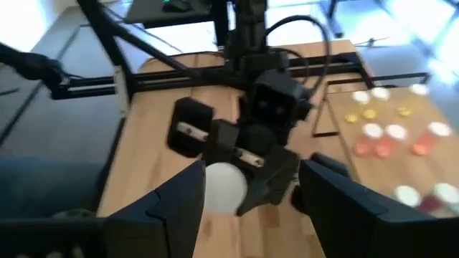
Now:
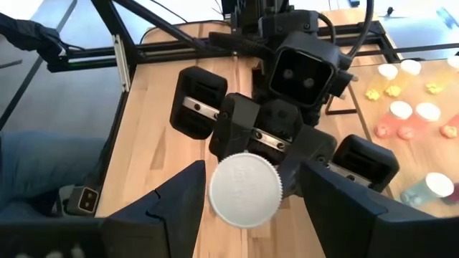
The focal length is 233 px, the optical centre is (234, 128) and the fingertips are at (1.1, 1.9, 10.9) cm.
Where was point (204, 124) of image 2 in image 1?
[194, 145]
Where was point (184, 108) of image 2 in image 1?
[177, 132]
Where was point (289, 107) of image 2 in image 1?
[264, 131]
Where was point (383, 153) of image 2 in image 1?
[339, 167]
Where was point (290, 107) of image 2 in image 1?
[265, 131]
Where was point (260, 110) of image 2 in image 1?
[240, 133]
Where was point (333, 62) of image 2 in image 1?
[295, 95]
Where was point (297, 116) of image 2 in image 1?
[271, 138]
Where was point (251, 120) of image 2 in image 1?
[232, 141]
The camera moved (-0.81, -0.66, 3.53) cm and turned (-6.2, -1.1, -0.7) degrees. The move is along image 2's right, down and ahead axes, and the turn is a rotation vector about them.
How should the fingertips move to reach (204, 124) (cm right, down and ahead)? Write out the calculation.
In image 1: (194, 145)
Lens distortion: small
Corrected for the turn = (194, 145) rotated by (6.2, 1.1, 0.7) degrees = (199, 119)
Disparity in x = 199 - 204 = -5 px, too small to triangulate
Estimated depth ~ 21.2 cm
Right of the camera = (x - centre x) * depth / focal length = (204 - 234) * 21.2 / 233 = -2.7 cm
Down from the camera = (y - centre y) * depth / focal length = (124 - 128) * 21.2 / 233 = -0.4 cm
Offset = (right, down, depth) - fingertips = (-2.7, -0.4, 21.2) - (1.1, 1.9, 10.9) = (-3.8, -2.3, 10.3) cm
Between the fingers? no
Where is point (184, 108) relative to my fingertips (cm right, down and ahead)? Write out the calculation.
In image 1: (177, 132)
Lens distortion: small
Corrected for the turn = (177, 132) rotated by (6.2, 1.1, 0.7) degrees = (182, 106)
Disparity in x = 182 - 184 = -2 px, too small to triangulate
Estimated depth ~ 21.0 cm
Right of the camera = (x - centre x) * depth / focal length = (184 - 234) * 21.0 / 233 = -4.5 cm
Down from the camera = (y - centre y) * depth / focal length = (108 - 128) * 21.0 / 233 = -1.8 cm
Offset = (right, down, depth) - fingertips = (-4.5, -1.8, 21.0) - (1.1, 1.9, 10.9) = (-5.6, -3.7, 10.1) cm
Between the fingers? no
